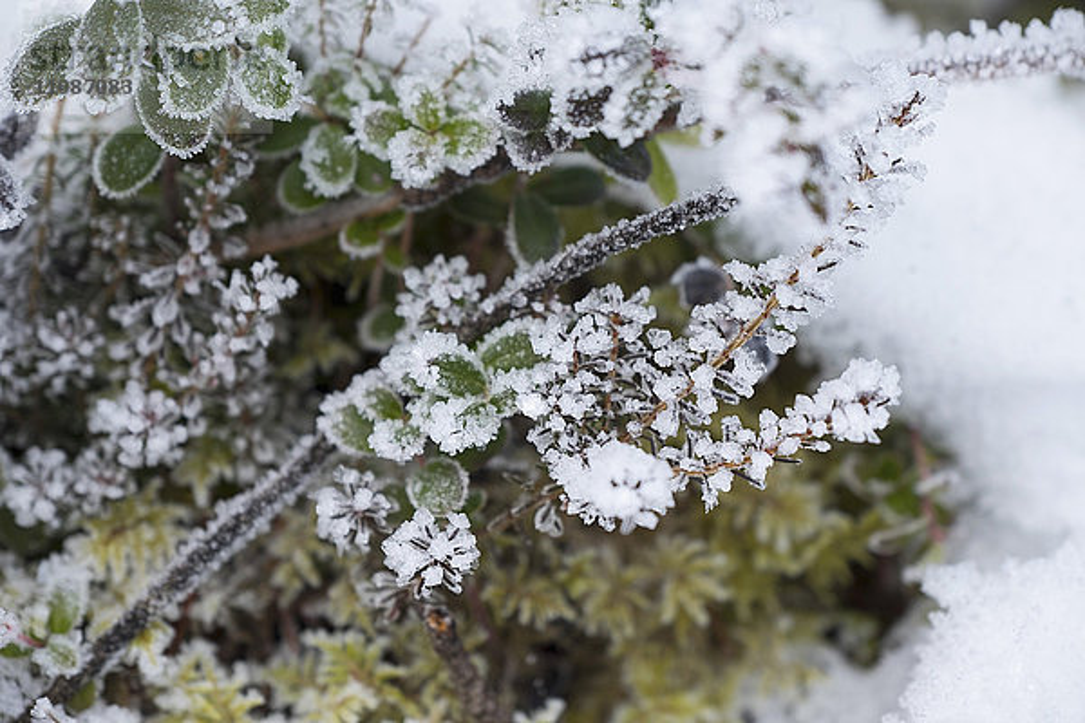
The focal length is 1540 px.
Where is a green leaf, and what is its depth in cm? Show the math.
Location: (167, 125)
Opposite edges: (138, 89), (198, 152)
Size in the image = √((198 − 138)² + (152 − 89)²) = 87 px
True size ≈ 1.5 cm
Distance from the camera = focal length × true size / size in the image = 1540 × 1.5 / 87 = 26.6 cm
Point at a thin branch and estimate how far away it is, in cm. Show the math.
Location: (315, 450)
Opposite edges: (28, 716), (722, 190)
Size in the image = √((722 − 28)² + (716 − 190)²) = 871 px
True size ≈ 16.2 cm
Distance from the camera = focal length × true size / size in the image = 1540 × 16.2 / 871 = 28.6 cm
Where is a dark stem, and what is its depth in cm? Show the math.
Location: (198, 563)
Opposite edges: (20, 718), (324, 443)
Size in the image = √((324 − 20)² + (718 − 443)²) = 410 px
True size ≈ 7.6 cm
Distance from the camera = focal length × true size / size in the image = 1540 × 7.6 / 410 = 28.5 cm
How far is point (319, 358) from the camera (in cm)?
34.0
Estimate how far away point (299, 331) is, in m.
0.347
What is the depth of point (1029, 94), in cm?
36.7
